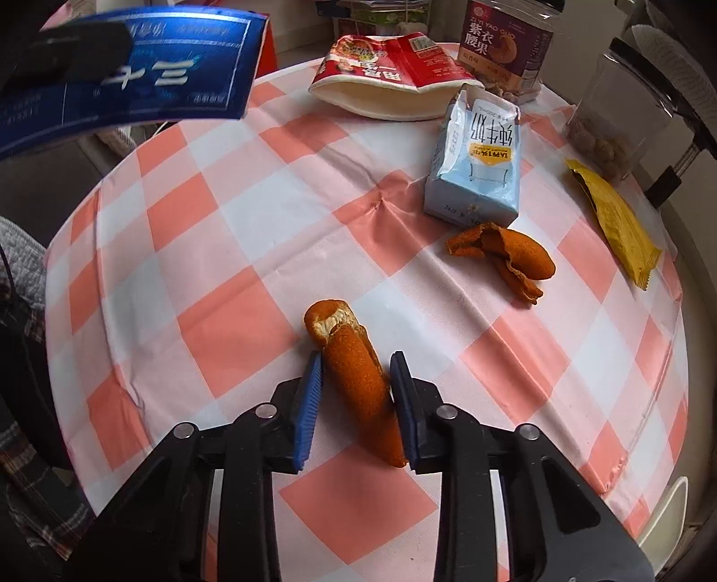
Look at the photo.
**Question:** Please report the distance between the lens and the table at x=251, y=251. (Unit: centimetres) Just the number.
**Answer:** 15.4

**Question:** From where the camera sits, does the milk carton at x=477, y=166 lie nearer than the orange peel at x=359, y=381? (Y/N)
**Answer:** N

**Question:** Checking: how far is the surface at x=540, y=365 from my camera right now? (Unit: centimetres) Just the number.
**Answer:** 12.8

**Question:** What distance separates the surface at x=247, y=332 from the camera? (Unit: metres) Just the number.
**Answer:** 0.136

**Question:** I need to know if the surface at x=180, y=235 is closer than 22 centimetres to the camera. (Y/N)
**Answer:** Y

